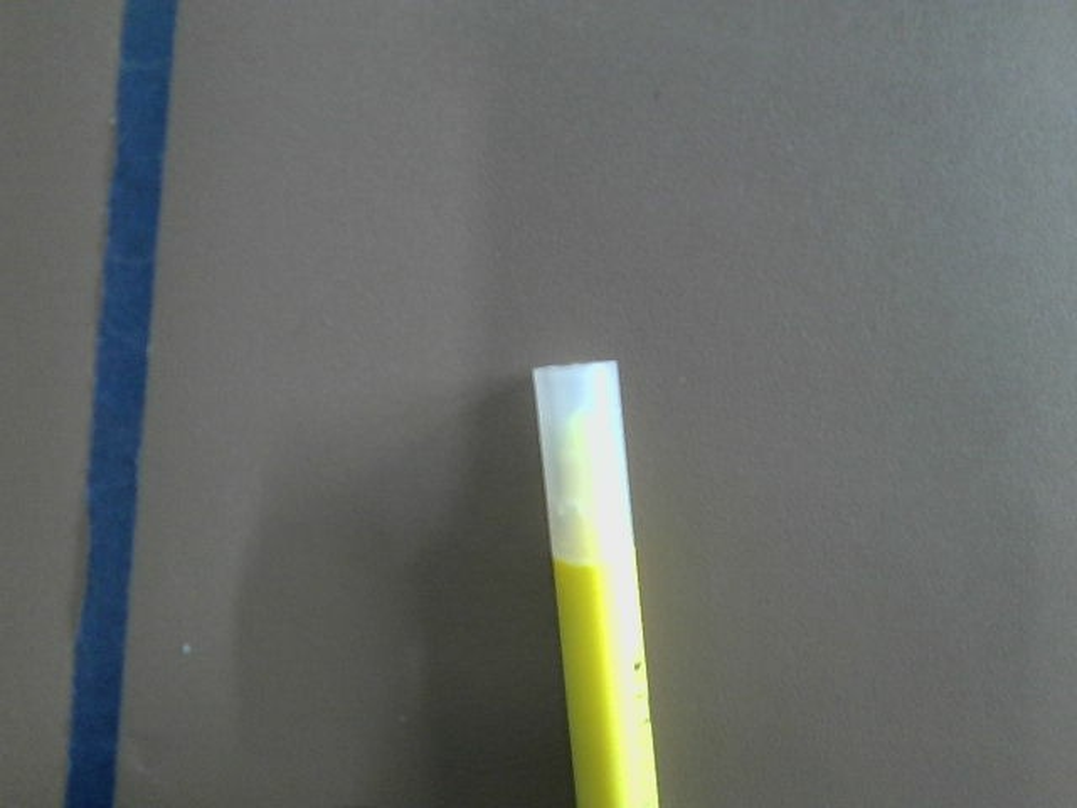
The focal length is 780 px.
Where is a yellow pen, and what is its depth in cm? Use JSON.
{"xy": [578, 396], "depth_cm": 14.2}
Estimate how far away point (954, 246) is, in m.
0.150
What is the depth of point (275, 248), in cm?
14.9
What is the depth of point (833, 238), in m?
0.150
